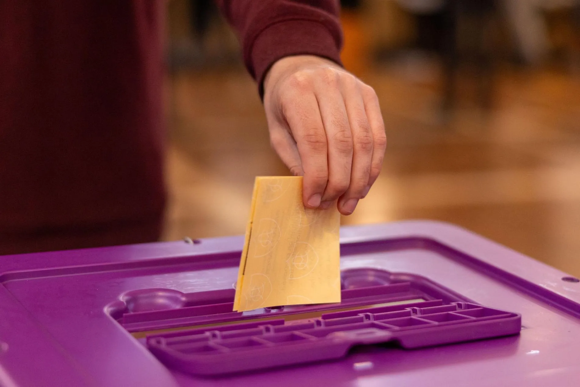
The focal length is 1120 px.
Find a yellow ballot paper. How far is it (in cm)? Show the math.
Pixel: (288, 249)
Edges: (287, 304), (288, 177)
Size in the image = sqrt((288 - 287)^2 + (304 - 177)^2) = 127 px
Actual size: about 10.9 cm
Distance from the camera = focal length * actual size / size in the image = 1120 * 10.9 / 127 = 96.1 cm
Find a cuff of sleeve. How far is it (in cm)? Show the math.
Pixel: (291, 45)
Edges: (246, 63), (339, 31)
Size in the image = sqrt((339 - 246)^2 + (63 - 31)^2) = 98 px
Actual size: about 9.6 cm
Distance from the camera = focal length * actual size / size in the image = 1120 * 9.6 / 98 = 109.7 cm
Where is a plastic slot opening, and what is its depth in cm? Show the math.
Pixel: (277, 317)
Edges: (131, 333), (423, 300)
Size in the image = sqrt((423 - 131)^2 + (333 - 300)^2) = 294 px
Actual size: about 26.1 cm
Distance from the camera = focal length * actual size / size in the image = 1120 * 26.1 / 294 = 99.4 cm
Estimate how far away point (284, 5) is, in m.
1.106
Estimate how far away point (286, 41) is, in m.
1.084
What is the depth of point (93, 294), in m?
0.978
